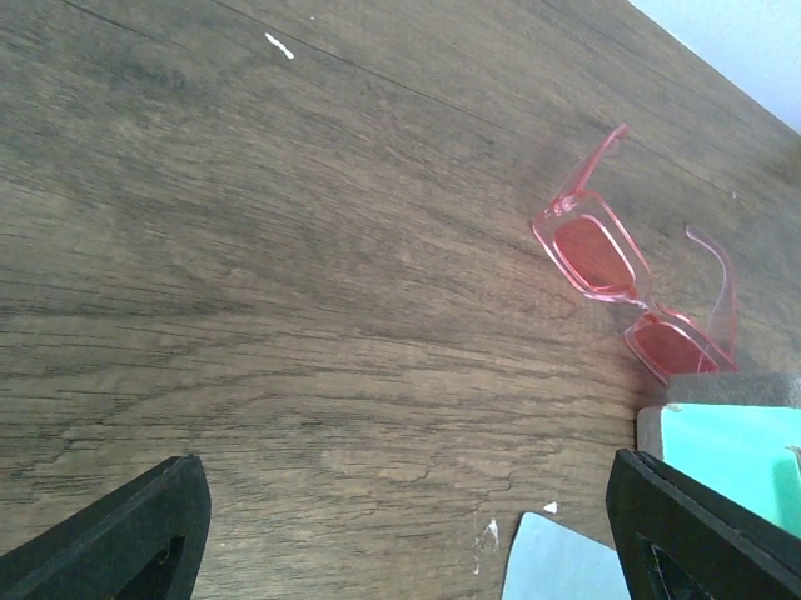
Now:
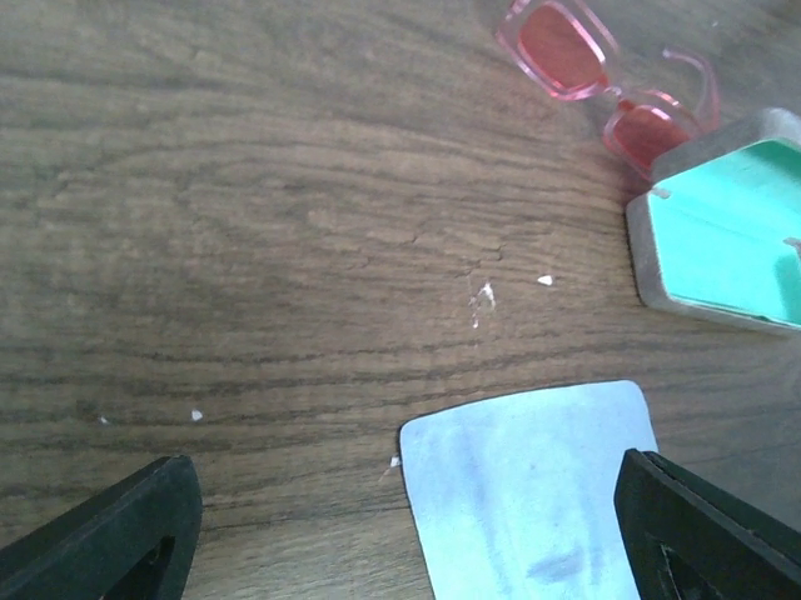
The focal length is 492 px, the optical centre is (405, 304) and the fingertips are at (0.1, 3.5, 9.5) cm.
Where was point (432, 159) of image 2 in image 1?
[454, 376]
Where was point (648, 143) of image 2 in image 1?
[667, 352]
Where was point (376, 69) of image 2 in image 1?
[409, 274]
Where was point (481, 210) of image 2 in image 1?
[496, 432]
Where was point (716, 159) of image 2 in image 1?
[736, 406]
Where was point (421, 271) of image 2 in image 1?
[428, 512]
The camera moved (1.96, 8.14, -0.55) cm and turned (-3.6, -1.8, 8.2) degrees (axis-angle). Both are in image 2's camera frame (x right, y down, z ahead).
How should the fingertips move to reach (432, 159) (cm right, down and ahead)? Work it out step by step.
In image 1: (454, 376)
Lens distortion: small
With the camera's turn undone = (454, 376) rotated by (3.6, 1.8, -8.2) degrees = (477, 336)
Shift in y = 336 - 159 = 177 px
Pixels from centre = 336 - 304 = 32 px
Depth = (focal length * move down - pixels from centre * move ahead) / shift = (492 * 8.14 - 32 * (-0.55)) / 177 = (4004.88 - (-17.6)) / 177 = 4022.48 / 177 = 22.7 cm
Right of the camera = (x - centre x) * depth / focal length = (432 - 405) * 22.7 / 492 = 1.2 cm
Down from the camera = (y - centre y) * depth / focal length = (159 - 304) * 22.7 / 492 = -6.7 cm
From the fingertips = (right, down, depth) - fingertips = (1.2, -6.7, 22.7) - (0.1, 3.5, 9.5) = (1.1, -10.2, 13.2) cm
Between the fingers? no
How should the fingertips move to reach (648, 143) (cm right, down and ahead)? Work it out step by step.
In image 1: (667, 352)
Lens distortion: small
With the camera's turn undone = (667, 352) rotated by (3.6, 1.8, -8.2) degrees = (689, 282)
Shift in y = 282 - 143 = 139 px
Pixels from centre = 282 - 304 = -22 px
Depth = (focal length * move down - pixels from centre * move ahead) / shift = (492 * 8.14 - (-22) * (-0.55)) / 139 = (4004.88 - 12.1) / 139 = 3992.78 / 139 = 28.7 cm
Right of the camera: about 14.4 cm
Down from the camera: about -9.5 cm
From the fingertips = (right, down, depth) - fingertips = (14.4, -9.5, 28.7) - (0.1, 3.5, 9.5) = (14.3, -13.0, 19.2) cm
Between the fingers? no
